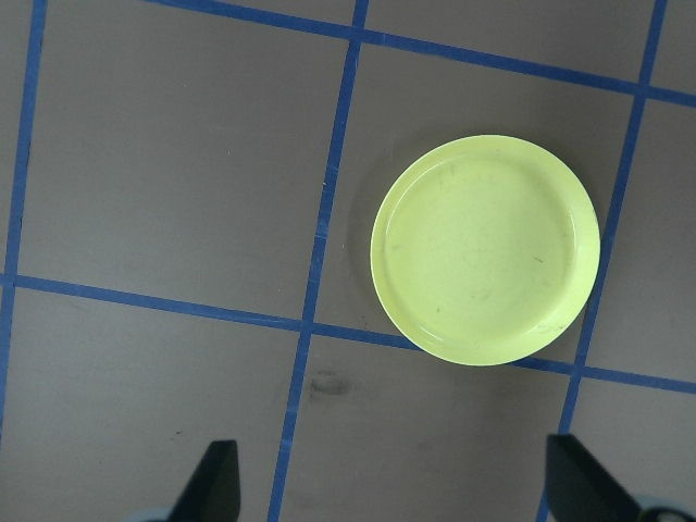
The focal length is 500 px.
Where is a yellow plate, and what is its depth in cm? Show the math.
Position in the image: (484, 249)
Endpoints: (485, 136), (485, 364)
Apparent size = 364 - 136 = 228 px
Physical size ≈ 18.6 cm
Distance from the camera = focal length × physical size / apparent size = 500 × 18.6 / 228 = 40.8 cm
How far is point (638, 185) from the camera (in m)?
0.418
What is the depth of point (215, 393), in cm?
42.9
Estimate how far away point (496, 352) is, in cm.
42.1
